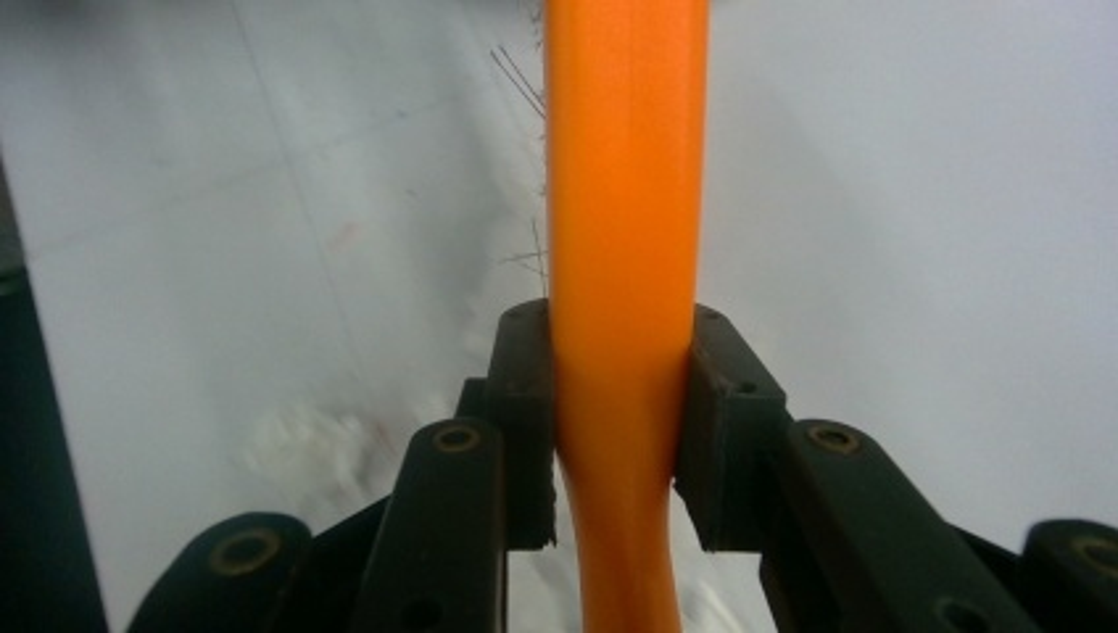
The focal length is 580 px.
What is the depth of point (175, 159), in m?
0.231
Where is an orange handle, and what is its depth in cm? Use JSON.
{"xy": [626, 46], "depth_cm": 7.6}
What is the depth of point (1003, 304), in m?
0.223
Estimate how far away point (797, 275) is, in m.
0.225
